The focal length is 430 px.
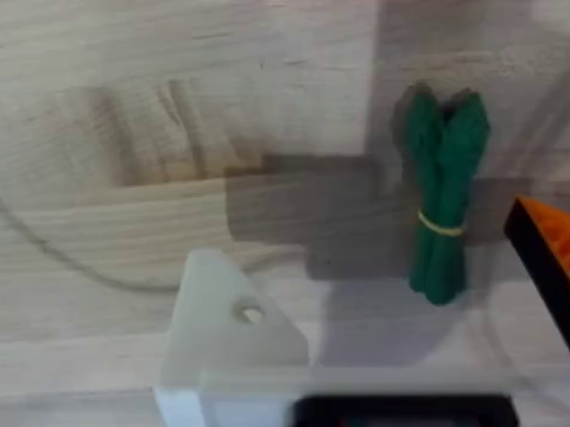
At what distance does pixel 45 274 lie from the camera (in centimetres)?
22.9

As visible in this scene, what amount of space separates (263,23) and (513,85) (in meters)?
0.109

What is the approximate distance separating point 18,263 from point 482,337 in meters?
0.247

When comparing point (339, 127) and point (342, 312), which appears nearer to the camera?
point (339, 127)

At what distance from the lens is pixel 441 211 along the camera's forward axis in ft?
0.600

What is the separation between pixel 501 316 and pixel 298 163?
0.134m

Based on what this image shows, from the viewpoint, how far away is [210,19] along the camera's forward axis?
0.591 ft

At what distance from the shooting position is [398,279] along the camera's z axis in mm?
218

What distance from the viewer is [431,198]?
0.183 m

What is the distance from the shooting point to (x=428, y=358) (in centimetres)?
23.6

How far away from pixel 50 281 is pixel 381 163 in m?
0.180

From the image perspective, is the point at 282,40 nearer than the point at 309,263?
Yes

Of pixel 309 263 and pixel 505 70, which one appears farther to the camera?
pixel 309 263

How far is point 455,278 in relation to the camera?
7.90 inches

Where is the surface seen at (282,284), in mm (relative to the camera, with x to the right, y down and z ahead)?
(-1, 37, 224)

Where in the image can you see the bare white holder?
(228, 332)

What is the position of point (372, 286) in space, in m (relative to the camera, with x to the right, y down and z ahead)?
(0.045, 0.038, 0.221)

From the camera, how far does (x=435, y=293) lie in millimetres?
202
